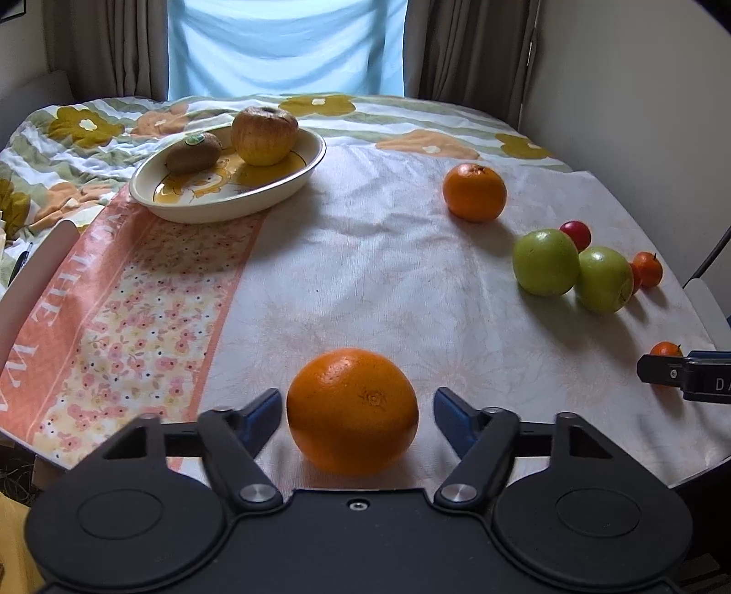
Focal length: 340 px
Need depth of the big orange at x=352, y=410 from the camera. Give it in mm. It's 118 millimetres away.
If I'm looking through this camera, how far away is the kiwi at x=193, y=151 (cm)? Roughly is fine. 30 centimetres, roughly.
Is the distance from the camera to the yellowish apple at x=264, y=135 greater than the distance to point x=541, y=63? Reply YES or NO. NO
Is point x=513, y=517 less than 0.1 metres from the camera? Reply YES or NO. YES
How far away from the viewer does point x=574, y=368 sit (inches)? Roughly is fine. About 8 inches.
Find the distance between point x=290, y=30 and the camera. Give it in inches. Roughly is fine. Around 43 inches.
